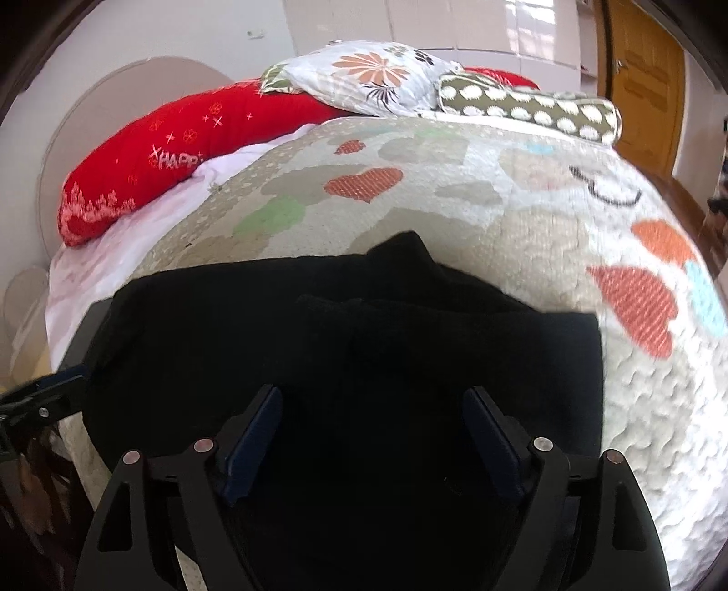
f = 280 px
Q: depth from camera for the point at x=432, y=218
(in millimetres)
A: 232 mm
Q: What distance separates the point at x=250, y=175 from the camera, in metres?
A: 0.398 m
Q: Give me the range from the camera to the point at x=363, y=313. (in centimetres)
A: 13.1 cm
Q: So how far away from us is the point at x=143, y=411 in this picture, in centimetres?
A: 13.2 cm
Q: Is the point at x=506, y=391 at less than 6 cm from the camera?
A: No
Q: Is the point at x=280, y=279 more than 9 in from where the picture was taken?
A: No
